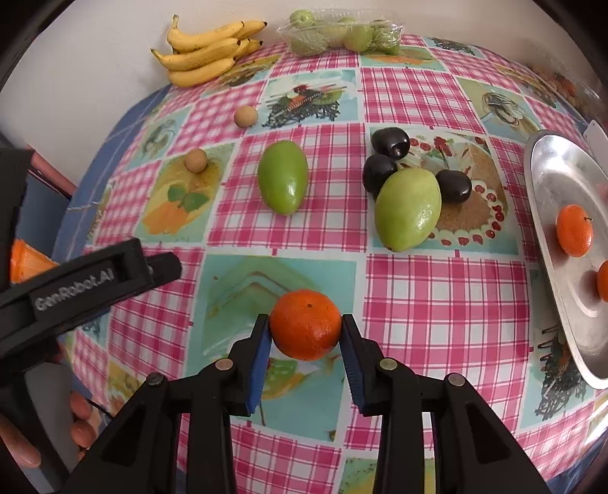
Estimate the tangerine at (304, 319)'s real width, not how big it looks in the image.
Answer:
3.5 centimetres.
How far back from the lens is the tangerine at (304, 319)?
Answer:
10.6 centimetres.
